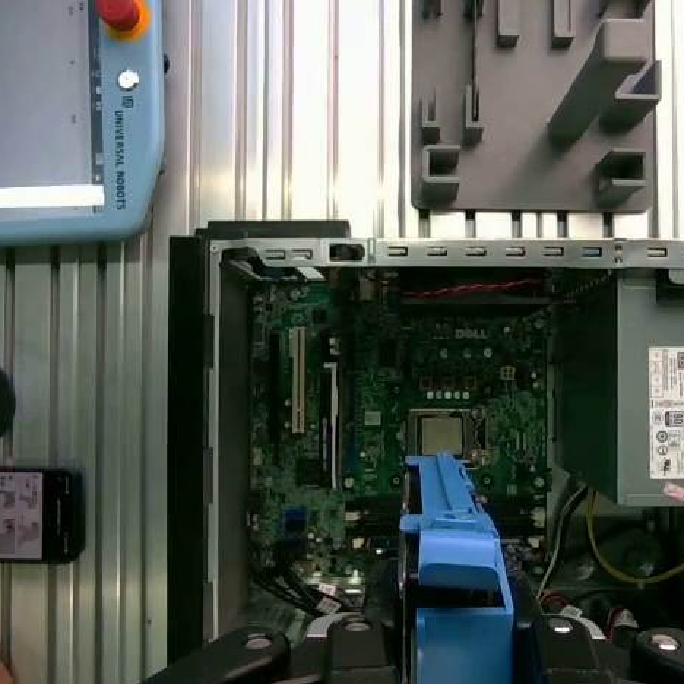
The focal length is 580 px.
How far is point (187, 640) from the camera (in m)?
0.32
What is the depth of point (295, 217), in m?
0.49
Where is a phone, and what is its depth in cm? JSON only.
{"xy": [21, 515], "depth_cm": 47.6}
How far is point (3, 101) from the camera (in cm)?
46.5
